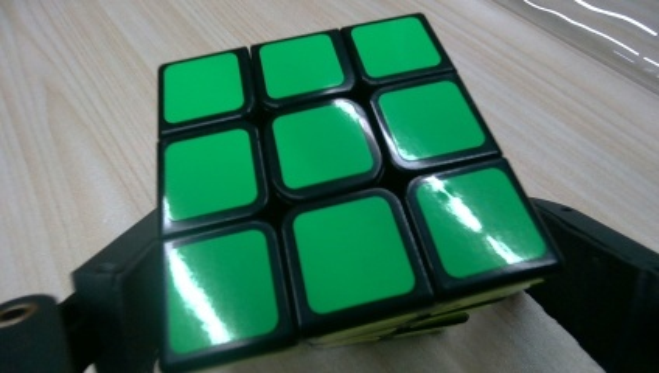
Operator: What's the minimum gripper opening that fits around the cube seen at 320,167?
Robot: 0.016 m
